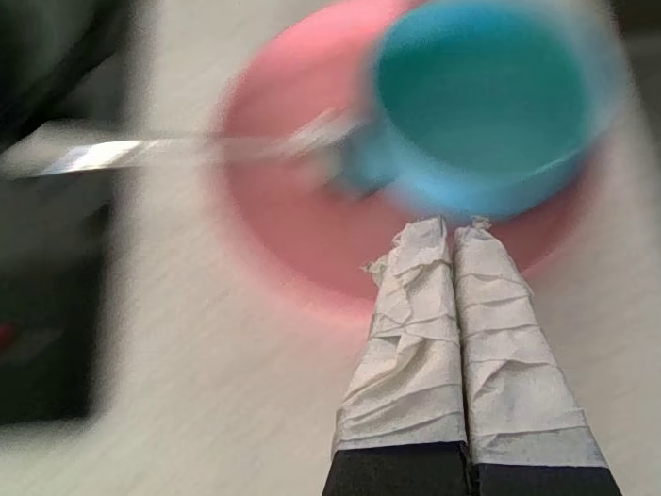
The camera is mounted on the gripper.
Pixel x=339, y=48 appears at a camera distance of 336 mm.
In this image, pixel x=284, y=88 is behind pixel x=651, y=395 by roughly 81 mm.
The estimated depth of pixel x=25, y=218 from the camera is 351 mm.
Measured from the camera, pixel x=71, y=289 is 326 mm away.
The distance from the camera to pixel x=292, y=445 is 271 mm.
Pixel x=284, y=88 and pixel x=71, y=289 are 153 mm apart.
